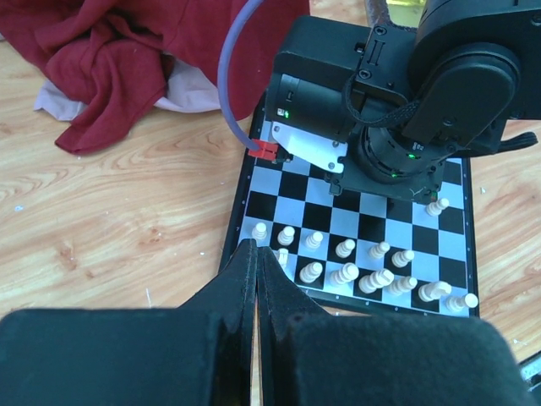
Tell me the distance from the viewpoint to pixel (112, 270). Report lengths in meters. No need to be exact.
0.37 meters.
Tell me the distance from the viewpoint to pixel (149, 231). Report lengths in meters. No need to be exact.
0.39 meters.
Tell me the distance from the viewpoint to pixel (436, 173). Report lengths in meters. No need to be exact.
0.32 meters.
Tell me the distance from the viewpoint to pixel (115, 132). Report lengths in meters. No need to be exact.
0.40 meters.
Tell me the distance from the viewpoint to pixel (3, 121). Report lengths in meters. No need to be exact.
0.42 meters.
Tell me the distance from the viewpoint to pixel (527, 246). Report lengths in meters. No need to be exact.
0.45 meters.
